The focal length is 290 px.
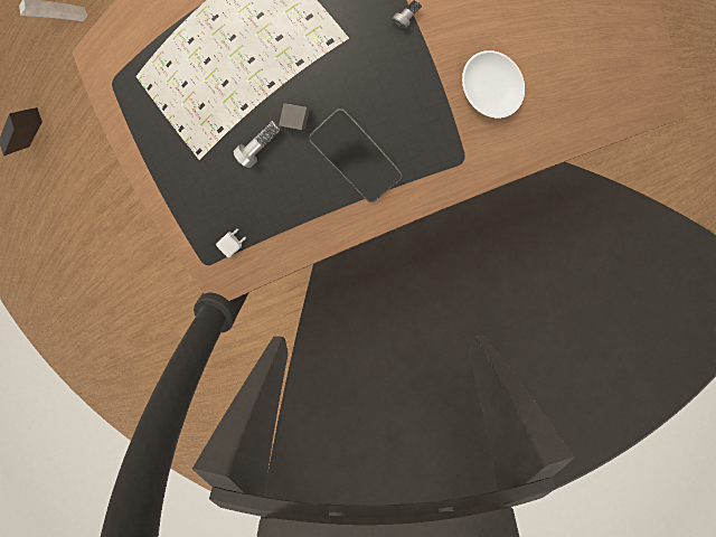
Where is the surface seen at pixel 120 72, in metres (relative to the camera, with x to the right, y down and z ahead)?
(-0.416, -0.343, 0.309)

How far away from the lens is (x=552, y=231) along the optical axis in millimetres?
711

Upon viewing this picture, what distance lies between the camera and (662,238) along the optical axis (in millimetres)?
452

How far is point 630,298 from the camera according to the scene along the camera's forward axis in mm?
416

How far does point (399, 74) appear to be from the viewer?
0.352 m

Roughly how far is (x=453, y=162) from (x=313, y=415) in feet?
1.848

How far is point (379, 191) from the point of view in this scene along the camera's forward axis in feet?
1.420

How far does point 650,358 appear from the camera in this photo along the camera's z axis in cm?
30.6

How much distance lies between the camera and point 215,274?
0.515m

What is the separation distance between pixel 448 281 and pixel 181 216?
64.6 centimetres

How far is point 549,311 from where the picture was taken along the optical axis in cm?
51.5

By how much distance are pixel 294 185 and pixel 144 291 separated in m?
1.705

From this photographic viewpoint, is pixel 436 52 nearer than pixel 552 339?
Yes

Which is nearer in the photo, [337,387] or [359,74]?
[359,74]

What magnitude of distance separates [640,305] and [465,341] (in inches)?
15.39

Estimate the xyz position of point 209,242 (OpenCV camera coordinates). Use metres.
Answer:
(-0.265, -0.047, 0.479)

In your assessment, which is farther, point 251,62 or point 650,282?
point 650,282
